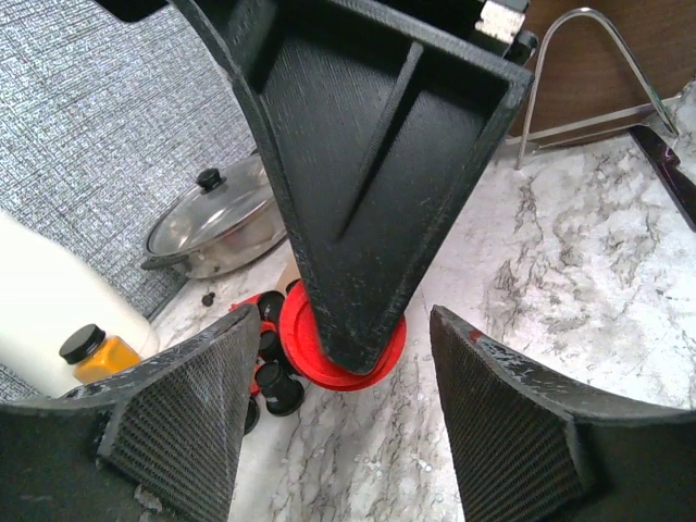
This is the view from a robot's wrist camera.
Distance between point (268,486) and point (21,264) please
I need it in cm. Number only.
34.2
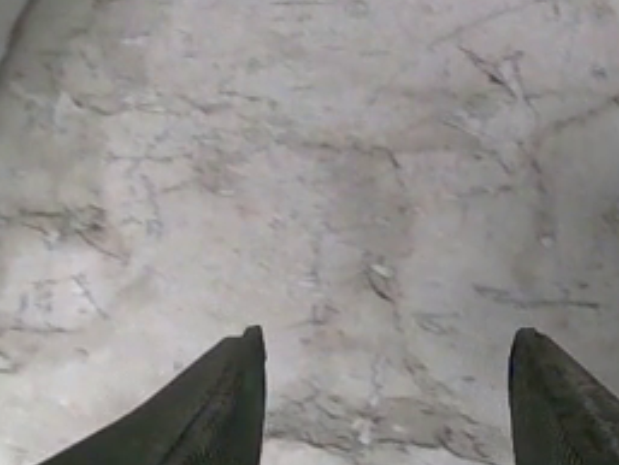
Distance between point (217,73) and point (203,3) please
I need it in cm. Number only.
2.3
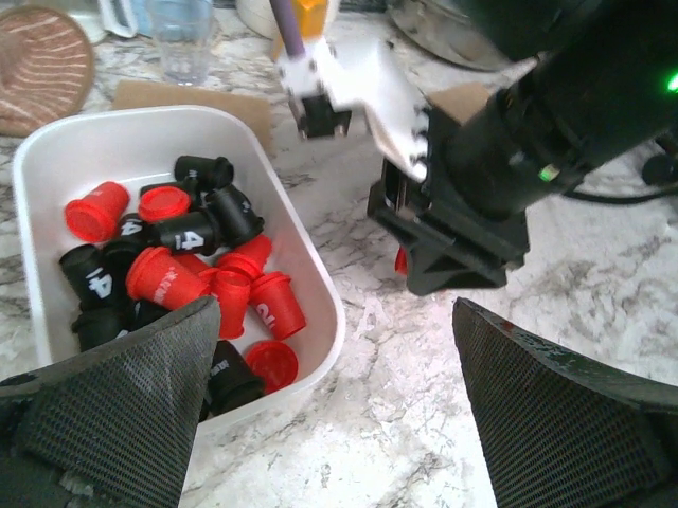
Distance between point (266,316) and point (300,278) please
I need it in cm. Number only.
3.6
